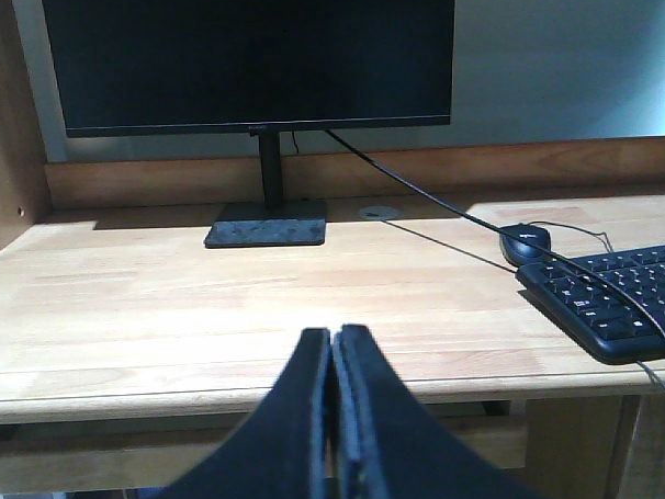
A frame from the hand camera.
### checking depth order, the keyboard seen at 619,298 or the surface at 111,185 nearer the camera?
The closer one is the keyboard seen at 619,298.

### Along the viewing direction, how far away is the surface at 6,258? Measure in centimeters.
The camera is 76.9 centimeters from the surface at 6,258.

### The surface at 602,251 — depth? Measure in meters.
Close to 0.727 meters.

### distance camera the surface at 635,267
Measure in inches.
The depth is 23.8 inches.

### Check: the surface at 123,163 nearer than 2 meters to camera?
Yes.

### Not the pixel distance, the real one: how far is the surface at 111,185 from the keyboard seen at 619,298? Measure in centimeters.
~78.7 centimeters

